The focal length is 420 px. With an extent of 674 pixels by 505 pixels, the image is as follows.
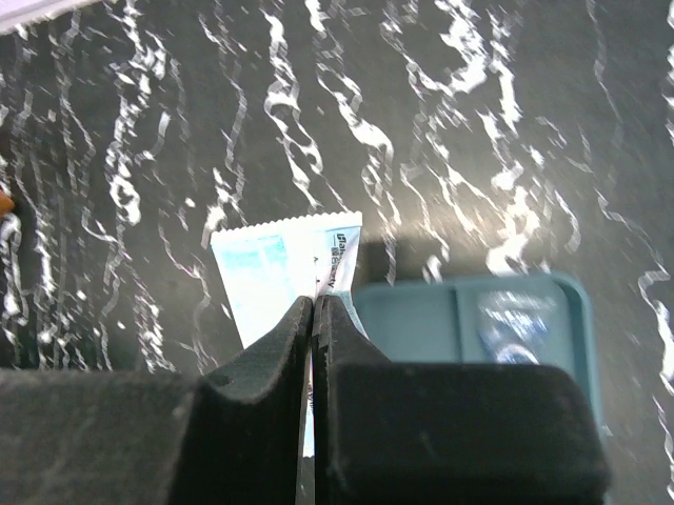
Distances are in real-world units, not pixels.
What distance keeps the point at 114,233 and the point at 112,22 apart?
7.23 inches

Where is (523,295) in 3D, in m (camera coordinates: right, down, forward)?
(0.130, 0.027, 0.289)

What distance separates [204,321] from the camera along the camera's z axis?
1.126 ft

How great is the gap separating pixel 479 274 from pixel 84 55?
38.5cm

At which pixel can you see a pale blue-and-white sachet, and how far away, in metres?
(279, 275), 0.154 metres

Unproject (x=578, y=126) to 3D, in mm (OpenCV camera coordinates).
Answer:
(164, -89, 280)

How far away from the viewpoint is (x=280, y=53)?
325 mm

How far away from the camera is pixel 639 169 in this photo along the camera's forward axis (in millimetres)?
273

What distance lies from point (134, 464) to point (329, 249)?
0.399 ft

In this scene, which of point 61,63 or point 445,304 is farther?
point 61,63

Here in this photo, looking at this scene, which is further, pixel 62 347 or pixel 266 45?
pixel 62 347

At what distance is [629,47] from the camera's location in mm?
273

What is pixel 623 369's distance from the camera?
27.7 centimetres

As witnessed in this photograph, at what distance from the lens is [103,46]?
0.360m

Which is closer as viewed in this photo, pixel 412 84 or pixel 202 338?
pixel 412 84

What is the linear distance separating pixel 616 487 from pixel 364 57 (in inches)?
13.89

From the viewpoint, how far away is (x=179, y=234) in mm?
347

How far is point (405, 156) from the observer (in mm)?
306
